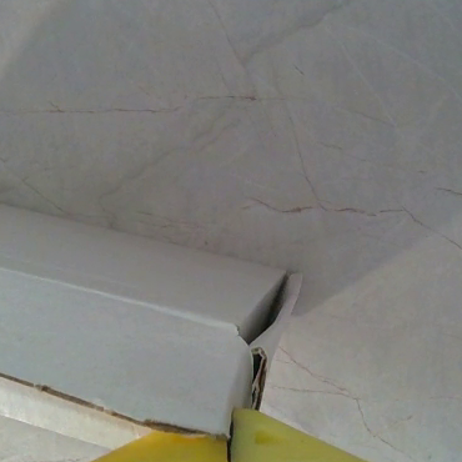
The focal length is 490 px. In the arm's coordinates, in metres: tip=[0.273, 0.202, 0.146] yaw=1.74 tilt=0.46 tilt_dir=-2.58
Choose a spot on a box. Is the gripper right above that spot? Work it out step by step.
Box: pixel (124, 329)
Going straight down, the gripper lands at: (280, 318)
Gap right in the image ≈ -0.022 m
Gap up in the image ≈ 0.020 m (measured in the arm's xy plane; from this camera angle, the point appears below the landing spot)
Image right, in the arm's axes = (cos(yaw), sin(yaw)) = (cos(1.74), sin(1.74)) = (-0.168, 0.986)
Image up, in the arm's axes = (-sin(yaw), cos(yaw)) = (-0.986, -0.168)
Move = gap right × image right + gap up × image up = -0.022 × (-0.168, 0.986) + 0.020 × (-0.986, -0.168) = (-0.016, -0.025) m
Target = tip + move = (0.273, 0.202) + (-0.016, -0.025) = (0.257, 0.177) m
Distance to move = √((-0.016)² + (-0.025)²) = 0.030 m
Lined up (within 0.02 m)? 0.030 ≥ 0.02, so no
